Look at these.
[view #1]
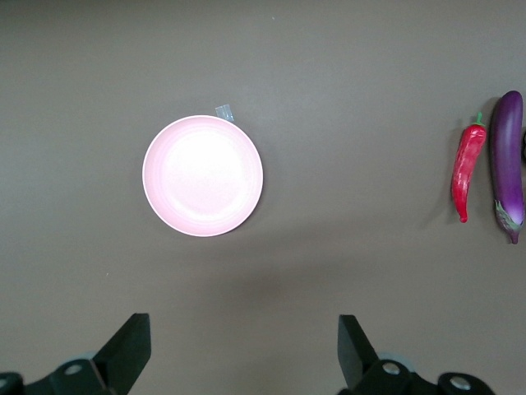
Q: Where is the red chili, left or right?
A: right
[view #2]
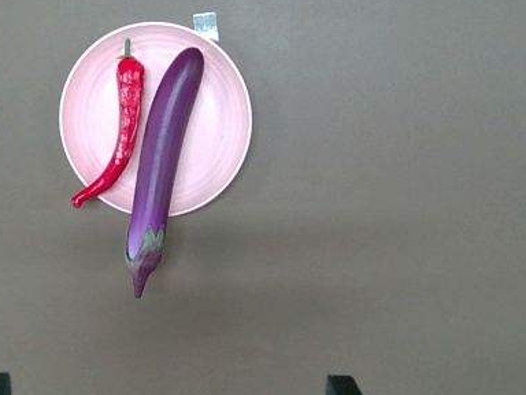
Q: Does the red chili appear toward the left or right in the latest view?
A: left
